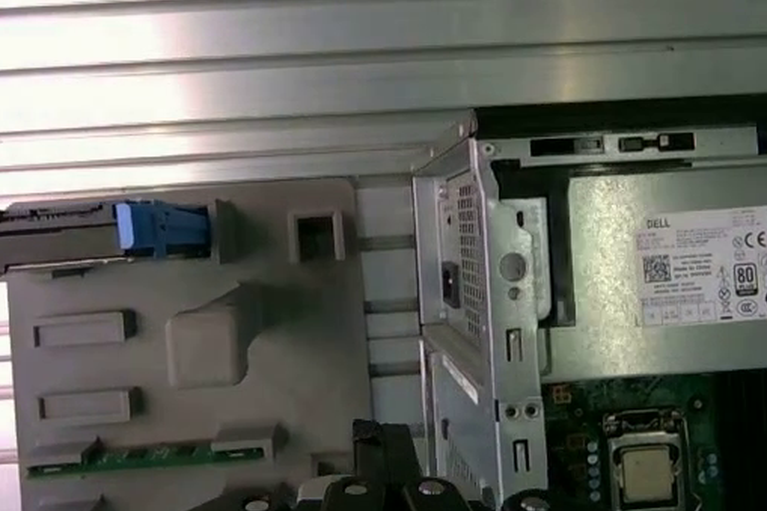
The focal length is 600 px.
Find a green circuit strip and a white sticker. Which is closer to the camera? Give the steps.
Green circuit strip: pixel (100, 460), depth ≈ 34.5 cm
White sticker: pixel (746, 264), depth ≈ 22.2 cm
Comparison: 22.2 < 34.5
Closer: white sticker
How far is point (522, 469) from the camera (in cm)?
20.2
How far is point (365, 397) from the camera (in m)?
0.369
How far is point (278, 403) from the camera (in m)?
0.366
